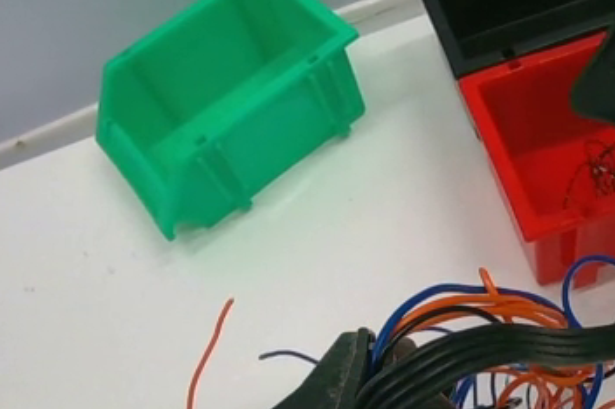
> Is the green bin near (x=212, y=138) less than 0.5 m from where the fingers end? Return a boolean.
true
